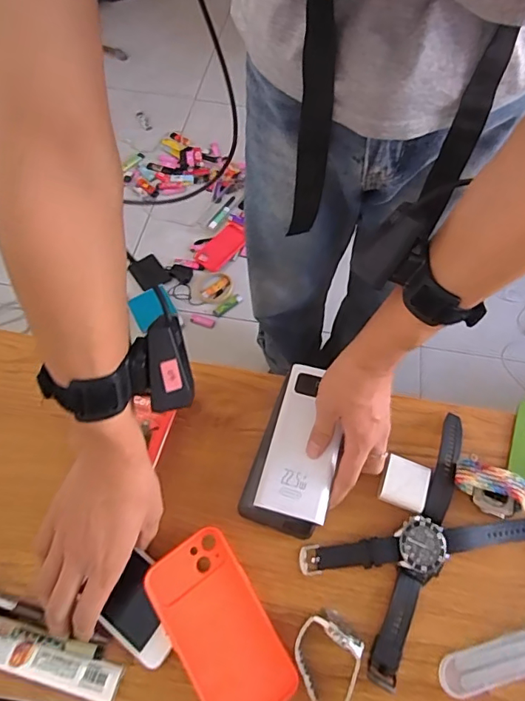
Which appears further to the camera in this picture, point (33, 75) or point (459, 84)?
point (459, 84)

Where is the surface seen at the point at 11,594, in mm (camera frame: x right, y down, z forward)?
(-216, 203, 508)

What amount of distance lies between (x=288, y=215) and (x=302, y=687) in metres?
0.460

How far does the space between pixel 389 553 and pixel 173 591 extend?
0.646 ft

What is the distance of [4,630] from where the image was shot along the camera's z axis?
1.643ft

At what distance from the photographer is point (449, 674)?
18.41 inches

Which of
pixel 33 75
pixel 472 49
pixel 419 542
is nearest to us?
pixel 33 75

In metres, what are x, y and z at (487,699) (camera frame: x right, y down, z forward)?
(0.195, 0.284, 0.462)

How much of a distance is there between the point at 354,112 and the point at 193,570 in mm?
436

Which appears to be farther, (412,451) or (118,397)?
(412,451)

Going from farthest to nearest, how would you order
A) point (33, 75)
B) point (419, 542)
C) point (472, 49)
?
1. point (419, 542)
2. point (472, 49)
3. point (33, 75)

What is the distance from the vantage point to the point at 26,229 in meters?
0.286

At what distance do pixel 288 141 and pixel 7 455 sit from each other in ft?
1.448

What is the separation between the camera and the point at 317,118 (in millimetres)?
414

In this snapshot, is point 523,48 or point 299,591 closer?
point 523,48

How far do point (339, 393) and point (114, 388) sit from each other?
0.191 metres

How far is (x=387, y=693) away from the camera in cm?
46.4

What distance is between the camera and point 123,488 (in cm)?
43.4

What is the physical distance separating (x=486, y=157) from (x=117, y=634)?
0.566 meters

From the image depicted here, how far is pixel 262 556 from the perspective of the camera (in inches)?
20.08

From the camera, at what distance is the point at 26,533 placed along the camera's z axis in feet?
1.747

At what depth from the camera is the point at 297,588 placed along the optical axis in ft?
1.637

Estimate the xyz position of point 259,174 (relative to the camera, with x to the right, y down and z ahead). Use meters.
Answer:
(-0.001, -0.221, 0.572)
